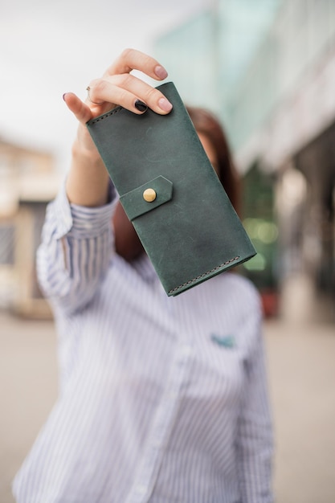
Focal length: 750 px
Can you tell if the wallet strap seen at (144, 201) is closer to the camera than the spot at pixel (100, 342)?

Yes.

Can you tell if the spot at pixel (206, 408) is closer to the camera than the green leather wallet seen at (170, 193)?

No.

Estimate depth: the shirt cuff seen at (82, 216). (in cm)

Its depth is about 85.2cm.

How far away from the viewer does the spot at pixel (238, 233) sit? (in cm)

Roughly 74.9cm.

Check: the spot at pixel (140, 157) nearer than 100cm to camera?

Yes.

